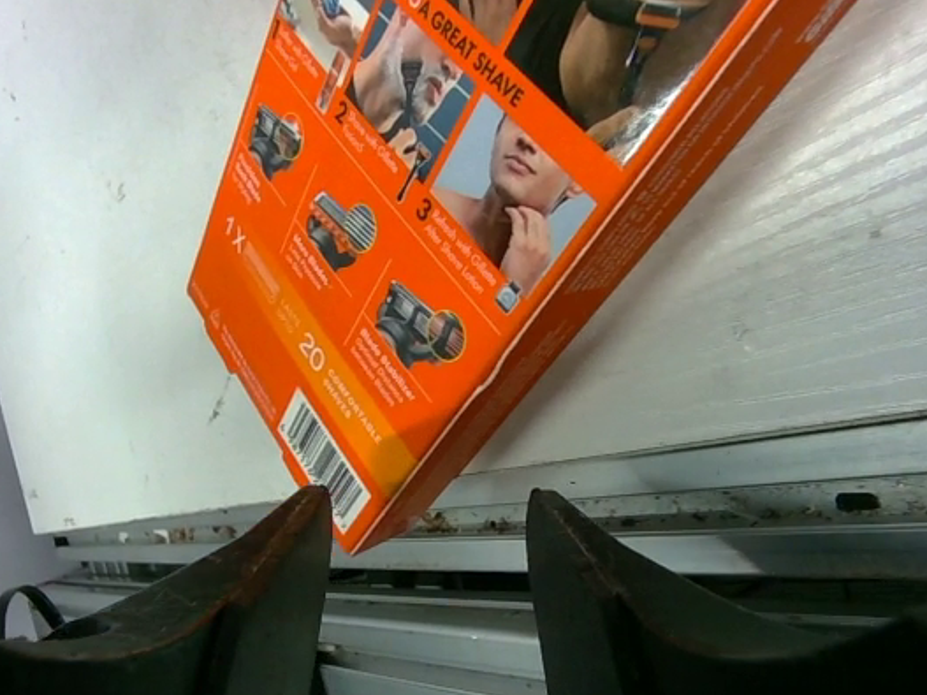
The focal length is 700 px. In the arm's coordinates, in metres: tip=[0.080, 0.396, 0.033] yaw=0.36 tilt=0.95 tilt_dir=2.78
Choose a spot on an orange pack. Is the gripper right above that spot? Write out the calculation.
Orange pack: pixel (459, 160)
Going straight down, the gripper lands at: (458, 480)
Error right in the image ≈ 0.009 m
Error up in the image ≈ 0.068 m
Image right, in the arm's axes = (cos(yaw), sin(yaw)) = (cos(0.36), sin(0.36)) = (0.936, 0.352)
Image up, in the arm's axes = (-sin(yaw), cos(yaw)) = (-0.352, 0.936)
Move = error right × image right + error up × image up = 0.009 × (0.936, 0.352) + 0.068 × (-0.352, 0.936) = (-0.016, 0.067) m
Target = tip + move = (0.080, 0.396) + (-0.016, 0.067) = (0.064, 0.463) m
Length of the move = √((-0.016)² + 0.067²) = 0.069 m
Lined up (within 0.02 m)? 0.069 ≥ 0.02, so no
